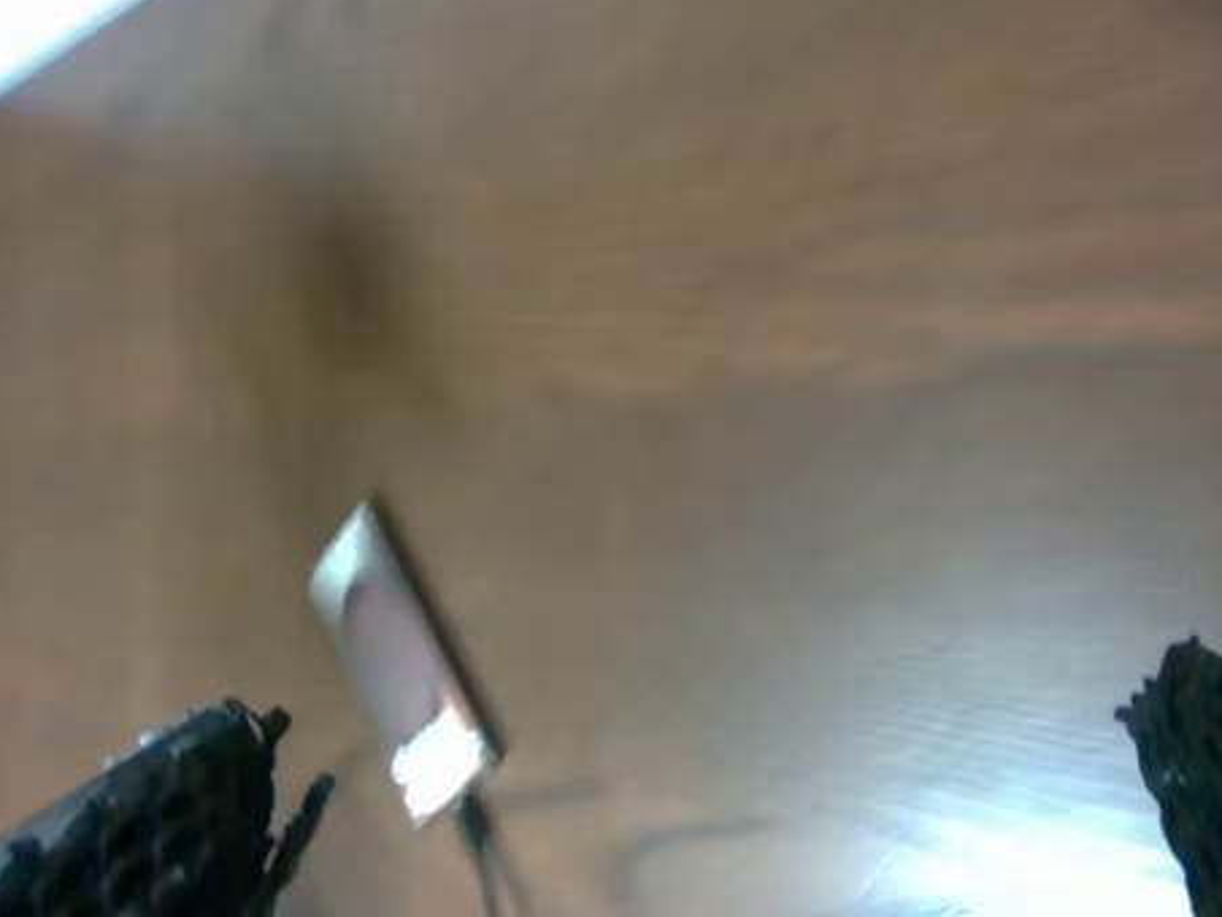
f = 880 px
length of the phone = 16.2 cm
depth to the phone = 47.5 cm
